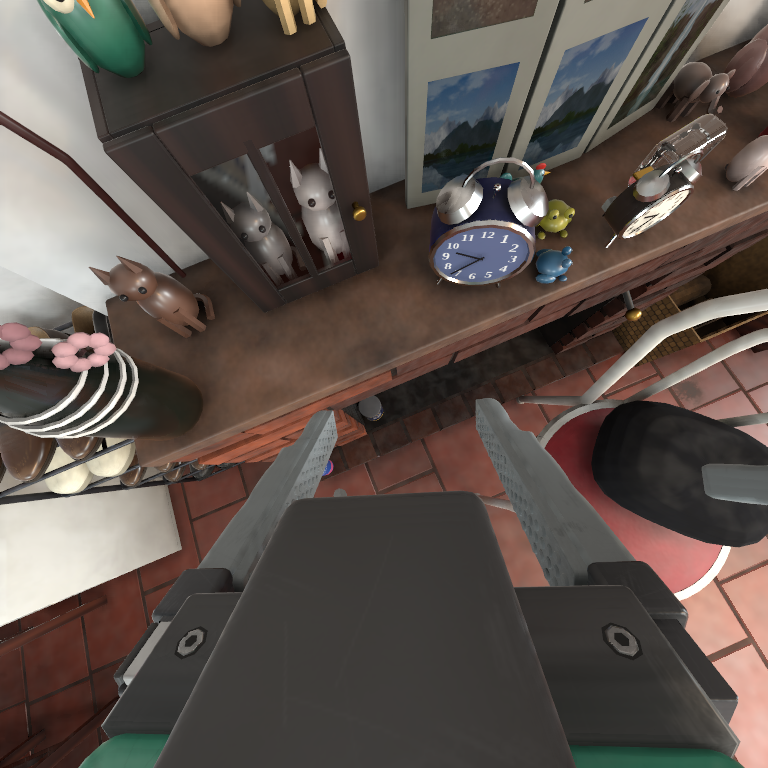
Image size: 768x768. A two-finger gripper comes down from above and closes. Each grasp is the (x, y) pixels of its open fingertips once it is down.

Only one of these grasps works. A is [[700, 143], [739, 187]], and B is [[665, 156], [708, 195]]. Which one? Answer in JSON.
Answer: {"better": "B", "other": "misses"}

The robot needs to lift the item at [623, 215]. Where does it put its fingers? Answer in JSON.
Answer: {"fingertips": [[658, 158], [693, 204]]}

